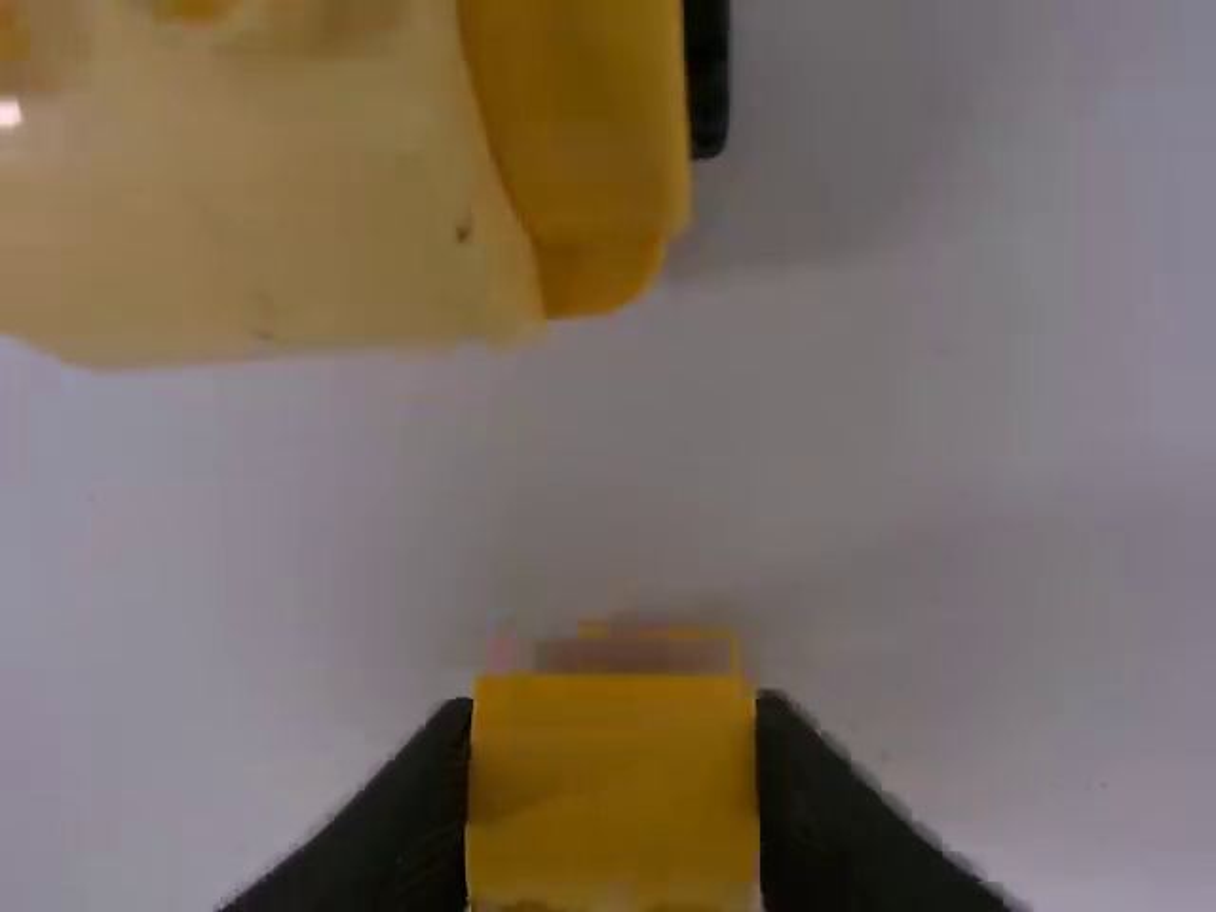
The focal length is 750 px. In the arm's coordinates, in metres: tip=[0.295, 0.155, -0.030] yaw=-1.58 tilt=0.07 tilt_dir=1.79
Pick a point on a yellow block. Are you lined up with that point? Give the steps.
Yellow block: pixel (612, 816)
Going straight down, the gripper lands at: (615, 737)
Error right in the picture ≈ 0.001 m
Error up in the picture ≈ 0.005 m (measured in the arm's xy plane; from this camera angle, the point appears below the landing spot)
Picture right, in the arm's axes = (cos(yaw), sin(yaw)) = (cos(-1.58), sin(-1.58)) = (-0.009, -1.000)
Picture up, in the arm's axes = (-sin(yaw), cos(yaw)) = (1.000, -0.009)
Move = error right × picture right + error up × picture up = 0.001 × (-0.009, -1.000) + 0.005 × (1.000, -0.009) = (0.005, -0.001) m
Goal = tip + move = (0.295, 0.155) + (0.005, -0.001) = (0.300, 0.154) m
Distance to move = √(0.005² + (-0.001)²) = 0.005 m
Lined up (within 0.02 m)? 0.005 < 0.02, so yes
